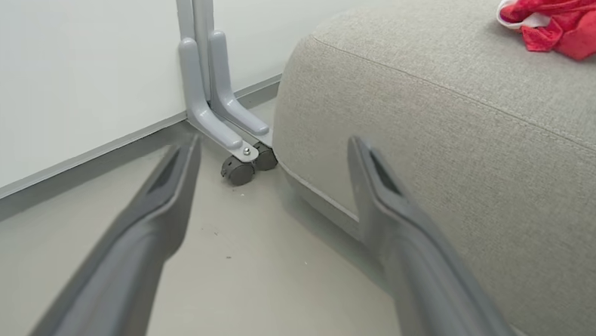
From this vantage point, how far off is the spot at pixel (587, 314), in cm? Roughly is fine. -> approximately 37 cm
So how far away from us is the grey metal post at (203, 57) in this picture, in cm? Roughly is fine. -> approximately 72 cm
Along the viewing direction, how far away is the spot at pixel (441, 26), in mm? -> approximately 457 mm
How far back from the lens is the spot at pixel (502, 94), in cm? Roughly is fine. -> approximately 38 cm
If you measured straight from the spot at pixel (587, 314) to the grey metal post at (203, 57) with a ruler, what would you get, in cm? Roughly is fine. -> approximately 68 cm
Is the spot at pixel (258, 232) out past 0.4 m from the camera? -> yes
